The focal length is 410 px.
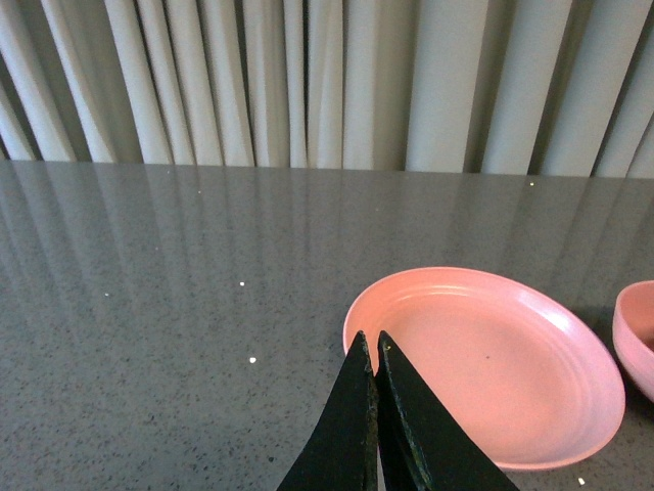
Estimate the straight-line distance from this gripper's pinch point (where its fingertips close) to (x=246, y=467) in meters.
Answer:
0.189

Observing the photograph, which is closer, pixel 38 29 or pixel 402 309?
pixel 402 309

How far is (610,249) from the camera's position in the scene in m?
0.485

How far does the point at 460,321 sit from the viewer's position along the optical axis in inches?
14.03

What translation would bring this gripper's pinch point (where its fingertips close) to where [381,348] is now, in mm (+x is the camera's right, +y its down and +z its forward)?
(3, 0, -11)

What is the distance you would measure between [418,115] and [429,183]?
10.9 cm

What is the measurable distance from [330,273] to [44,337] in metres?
0.260

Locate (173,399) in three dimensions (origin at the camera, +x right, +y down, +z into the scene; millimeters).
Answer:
(-109, 105, 287)

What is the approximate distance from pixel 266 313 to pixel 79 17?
553 mm

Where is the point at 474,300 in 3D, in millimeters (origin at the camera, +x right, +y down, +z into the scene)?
(136, 45, 375)

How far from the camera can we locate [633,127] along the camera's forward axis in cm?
63.1

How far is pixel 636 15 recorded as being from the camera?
53.9 cm

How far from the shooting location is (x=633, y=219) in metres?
0.554

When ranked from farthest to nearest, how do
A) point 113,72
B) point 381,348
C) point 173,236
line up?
1. point 113,72
2. point 173,236
3. point 381,348

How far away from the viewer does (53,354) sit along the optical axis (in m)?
0.322

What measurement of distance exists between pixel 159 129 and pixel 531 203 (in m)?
0.596

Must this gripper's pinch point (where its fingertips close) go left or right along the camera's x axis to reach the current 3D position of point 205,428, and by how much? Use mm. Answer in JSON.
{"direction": "left", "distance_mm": 89}

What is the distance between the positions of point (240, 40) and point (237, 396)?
0.518m

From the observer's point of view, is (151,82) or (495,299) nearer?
(495,299)

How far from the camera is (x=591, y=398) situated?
0.911ft

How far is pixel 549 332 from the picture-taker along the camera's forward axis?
335 mm

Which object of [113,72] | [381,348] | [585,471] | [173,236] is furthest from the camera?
[113,72]

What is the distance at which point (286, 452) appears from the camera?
0.253 meters

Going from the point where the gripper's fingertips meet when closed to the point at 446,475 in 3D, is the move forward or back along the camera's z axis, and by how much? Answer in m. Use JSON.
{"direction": "back", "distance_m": 0.043}

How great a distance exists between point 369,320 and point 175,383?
158 mm

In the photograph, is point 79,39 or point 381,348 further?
point 79,39

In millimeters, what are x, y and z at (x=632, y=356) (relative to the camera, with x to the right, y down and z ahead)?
(205, 70, 271)
